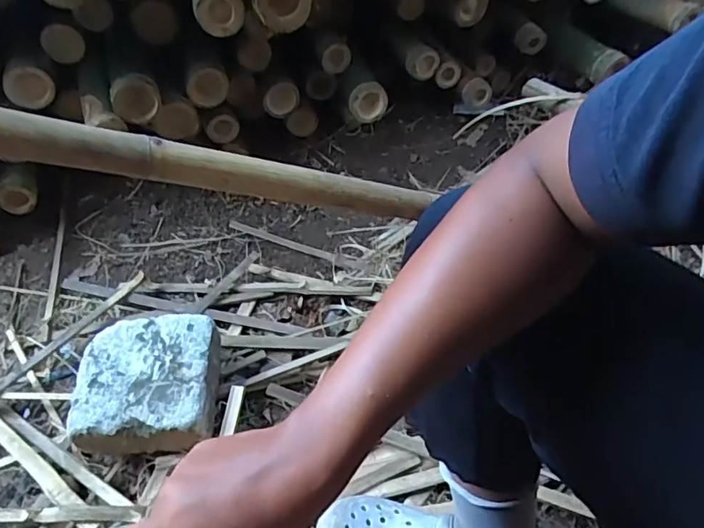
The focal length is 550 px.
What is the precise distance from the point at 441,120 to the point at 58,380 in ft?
3.267

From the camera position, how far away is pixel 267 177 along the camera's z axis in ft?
2.210

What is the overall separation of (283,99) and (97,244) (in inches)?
19.76

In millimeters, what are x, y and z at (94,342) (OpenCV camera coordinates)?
(-397, 122, 822)

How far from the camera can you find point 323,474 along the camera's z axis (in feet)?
1.079

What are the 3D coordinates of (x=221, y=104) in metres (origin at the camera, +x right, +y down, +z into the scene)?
(-0.277, -0.335, 1.138)

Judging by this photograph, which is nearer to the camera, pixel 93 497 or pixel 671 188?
pixel 671 188

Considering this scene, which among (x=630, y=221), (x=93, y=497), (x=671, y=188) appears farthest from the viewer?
(x=93, y=497)

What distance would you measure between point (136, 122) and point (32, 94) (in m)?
0.227

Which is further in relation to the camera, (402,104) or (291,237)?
(402,104)

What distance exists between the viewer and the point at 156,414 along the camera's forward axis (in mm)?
755

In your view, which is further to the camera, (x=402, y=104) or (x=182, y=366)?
(x=402, y=104)

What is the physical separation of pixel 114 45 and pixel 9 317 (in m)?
0.566

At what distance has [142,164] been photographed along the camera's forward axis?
23.03 inches

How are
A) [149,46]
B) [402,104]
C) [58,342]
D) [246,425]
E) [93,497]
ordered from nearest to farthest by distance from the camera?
[93,497]
[246,425]
[58,342]
[149,46]
[402,104]

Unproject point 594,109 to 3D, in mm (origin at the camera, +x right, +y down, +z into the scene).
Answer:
(132, -85, 306)

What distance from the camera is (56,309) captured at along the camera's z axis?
3.329ft

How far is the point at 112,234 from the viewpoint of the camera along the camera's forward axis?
3.754 feet

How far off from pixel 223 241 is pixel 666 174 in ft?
3.133

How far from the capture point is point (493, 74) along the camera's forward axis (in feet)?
4.249

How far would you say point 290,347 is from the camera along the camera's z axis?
0.931 m

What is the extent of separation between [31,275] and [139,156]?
0.685 meters

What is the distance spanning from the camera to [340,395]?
339 millimetres
